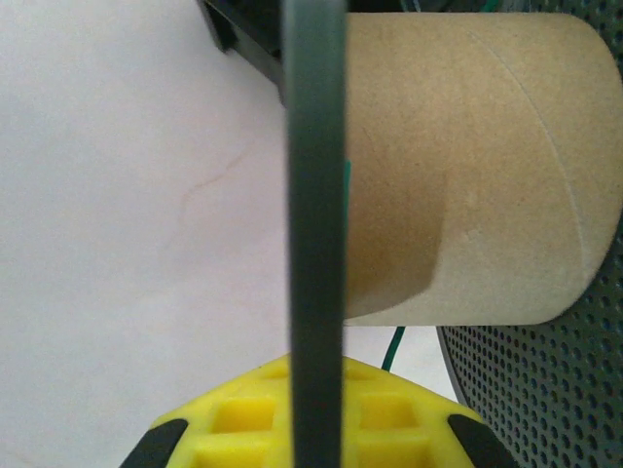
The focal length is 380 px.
Looking through the camera, the cardboard core @ (477, 166) is about 76 millimetres away.
The estimated distance from point (474, 421) to the cardboard core @ (477, 166) is 47 millimetres.
Relative to the camera, point (123, 333) sits at a depth of 327 millimetres.
